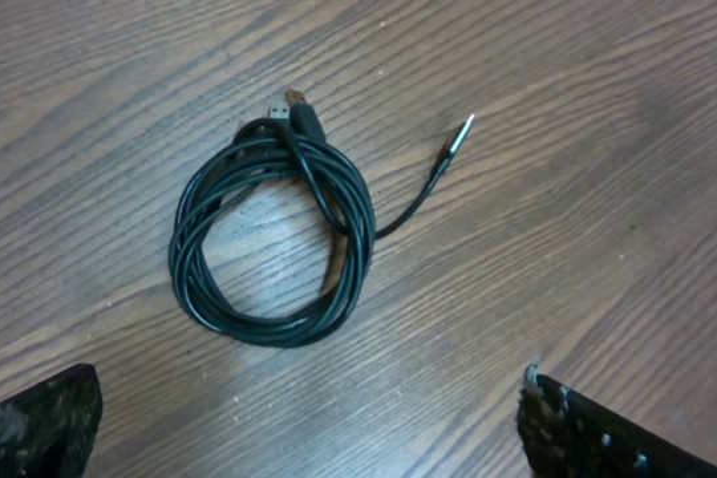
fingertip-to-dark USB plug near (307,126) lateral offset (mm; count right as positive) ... -5
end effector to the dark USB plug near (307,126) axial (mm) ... 182
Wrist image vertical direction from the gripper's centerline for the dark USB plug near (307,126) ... up
